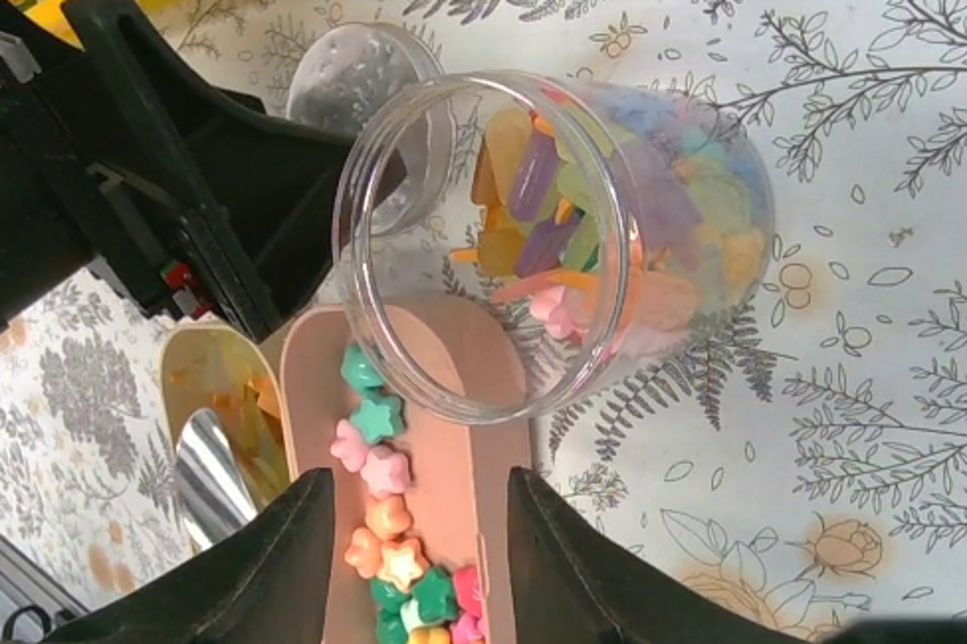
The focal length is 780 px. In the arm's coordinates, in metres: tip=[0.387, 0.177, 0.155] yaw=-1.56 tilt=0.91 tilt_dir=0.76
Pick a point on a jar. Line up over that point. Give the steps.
Jar: at (605, 211)
Going straight down, the gripper lands at: (711, 363)
Offset right in the image ≈ 0.015 m (as if seen from straight overhead; perspective puts the point's pixel left of the landing spot)
Offset up in the image ≈ 0.051 m
Image right, in the arm's axes = (cos(yaw), sin(yaw)) = (cos(-1.56), sin(-1.56)) = (0.011, -1.000)
Image up, in the arm's axes = (-sin(yaw), cos(yaw)) = (1.000, 0.011)
Move = offset right × image right + offset up × image up = 0.015 × (0.011, -1.000) + 0.051 × (1.000, 0.011) = (0.051, -0.014) m
Goal = tip + move = (0.387, 0.177) + (0.051, -0.014) = (0.438, 0.163) m
Distance to move = √(0.051² + (-0.014)²) = 0.053 m
Lined up before moving (within 0.02 m)? 0.053 ≥ 0.02, so no
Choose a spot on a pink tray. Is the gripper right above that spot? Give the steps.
Pink tray: at (450, 333)
Going straight down, the gripper lands at: (711, 363)
Offset right in the image ≈ -0.078 m
Offset up in the image ≈ 0.005 m
Image right, in the arm's axes = (cos(yaw), sin(yaw)) = (cos(-1.56), sin(-1.56)) = (0.011, -1.000)
Image up, in the arm's axes = (-sin(yaw), cos(yaw)) = (1.000, 0.011)
Move = offset right × image right + offset up × image up = -0.078 × (0.011, -1.000) + 0.005 × (1.000, 0.011) = (0.004, 0.078) m
Goal = tip + move = (0.387, 0.177) + (0.004, 0.078) = (0.391, 0.255) m
Distance to move = √(0.004² + 0.078²) = 0.078 m
Lined up (within 0.02 m)? 0.078 ≥ 0.02, so no
